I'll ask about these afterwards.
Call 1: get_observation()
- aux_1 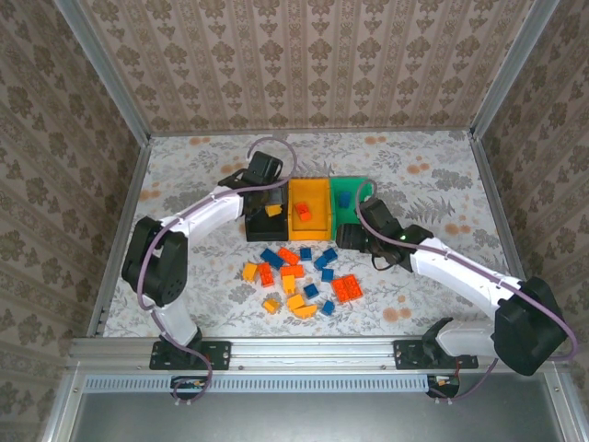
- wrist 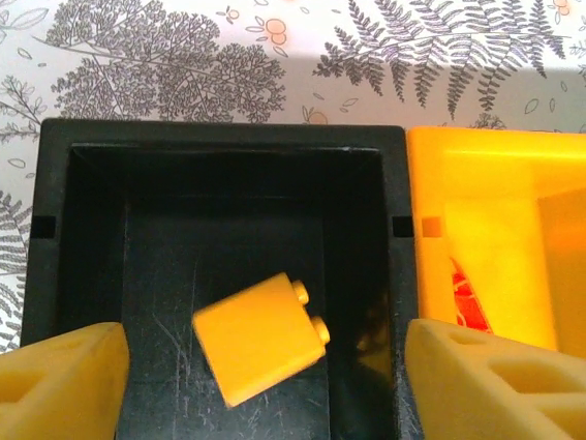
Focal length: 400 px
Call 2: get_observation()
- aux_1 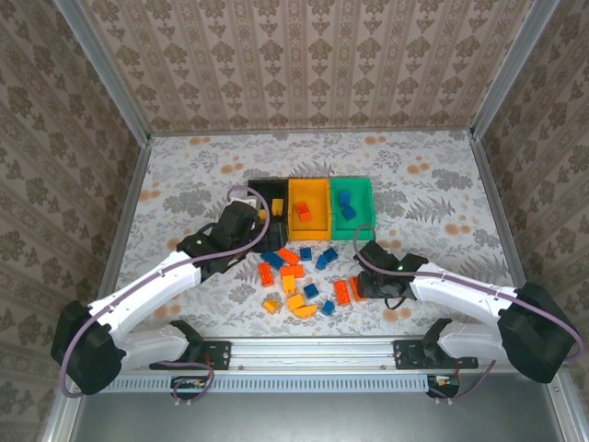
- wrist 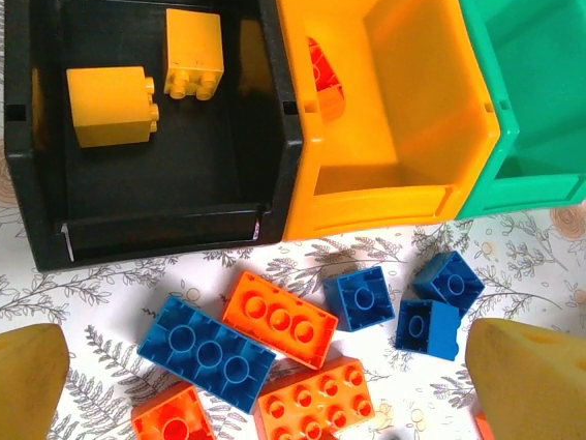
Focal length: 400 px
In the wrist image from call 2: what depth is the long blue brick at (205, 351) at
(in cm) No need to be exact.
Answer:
21
